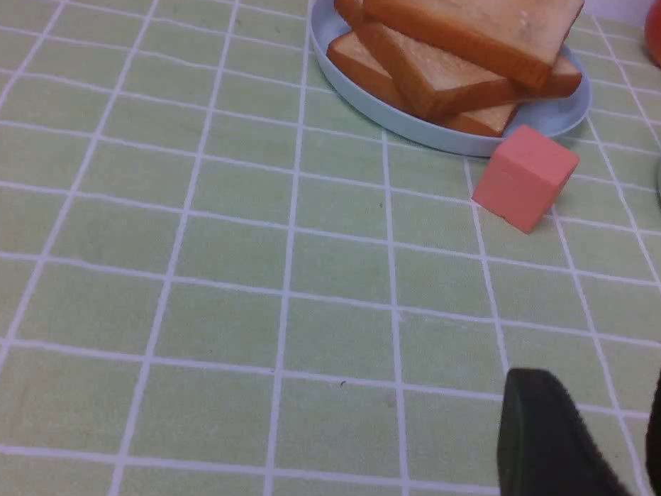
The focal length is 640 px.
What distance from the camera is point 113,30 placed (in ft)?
1.16

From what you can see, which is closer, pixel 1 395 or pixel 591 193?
pixel 1 395

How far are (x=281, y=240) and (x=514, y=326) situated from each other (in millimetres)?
107

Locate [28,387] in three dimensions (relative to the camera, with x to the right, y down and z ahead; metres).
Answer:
(-0.099, 0.046, 0.216)

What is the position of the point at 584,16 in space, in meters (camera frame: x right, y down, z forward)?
(0.195, -0.178, 0.489)

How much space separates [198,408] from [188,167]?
0.12 metres

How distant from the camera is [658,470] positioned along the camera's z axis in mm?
116

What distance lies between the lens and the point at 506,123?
359 millimetres

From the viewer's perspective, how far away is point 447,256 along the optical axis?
0.957 feet

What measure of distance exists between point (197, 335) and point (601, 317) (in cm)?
17.7

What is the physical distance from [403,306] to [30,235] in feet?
0.49

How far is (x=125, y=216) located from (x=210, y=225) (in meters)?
0.03

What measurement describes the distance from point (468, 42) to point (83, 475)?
0.28m

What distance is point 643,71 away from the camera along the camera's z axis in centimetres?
44.7

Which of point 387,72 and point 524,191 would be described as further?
point 387,72

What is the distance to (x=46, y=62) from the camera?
326 mm

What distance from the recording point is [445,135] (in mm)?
337

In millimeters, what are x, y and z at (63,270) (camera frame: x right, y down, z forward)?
(-101, 9, 248)

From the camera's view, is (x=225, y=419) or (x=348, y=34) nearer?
(x=225, y=419)

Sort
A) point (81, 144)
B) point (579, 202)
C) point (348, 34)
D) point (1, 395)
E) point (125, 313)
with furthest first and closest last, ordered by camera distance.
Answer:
point (348, 34) > point (579, 202) > point (81, 144) > point (125, 313) > point (1, 395)

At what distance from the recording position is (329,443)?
222 millimetres

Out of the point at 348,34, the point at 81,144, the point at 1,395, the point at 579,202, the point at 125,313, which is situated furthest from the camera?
the point at 348,34

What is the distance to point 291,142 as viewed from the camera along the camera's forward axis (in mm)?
323
